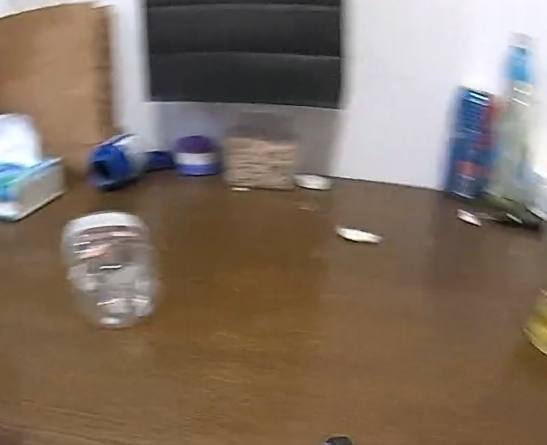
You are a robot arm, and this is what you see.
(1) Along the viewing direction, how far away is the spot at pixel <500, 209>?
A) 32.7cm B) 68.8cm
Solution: B
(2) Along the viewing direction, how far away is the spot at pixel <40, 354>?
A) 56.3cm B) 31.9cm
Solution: B
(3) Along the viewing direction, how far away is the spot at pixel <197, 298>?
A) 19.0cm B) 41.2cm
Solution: B
